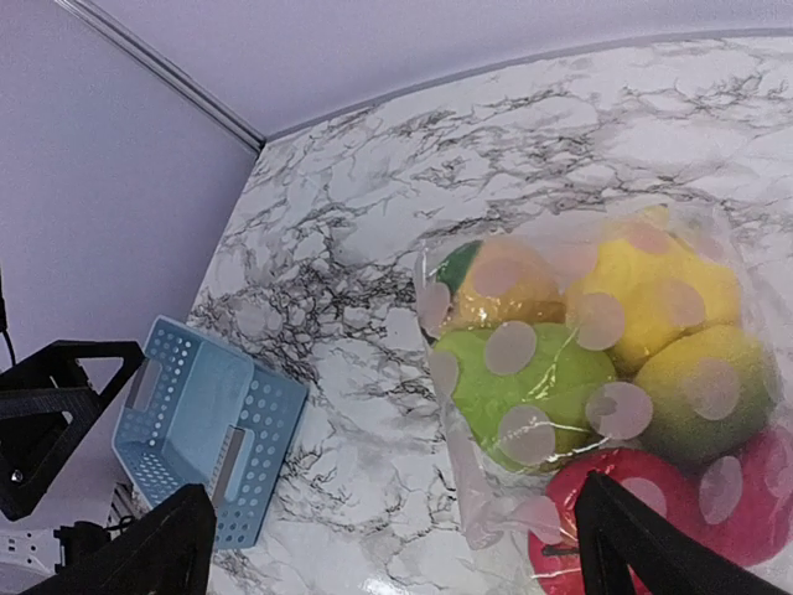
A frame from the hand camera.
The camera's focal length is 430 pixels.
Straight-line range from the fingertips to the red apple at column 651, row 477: 0.11 m.
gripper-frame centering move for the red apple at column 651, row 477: 0.10 m to the right, 0.03 m down.
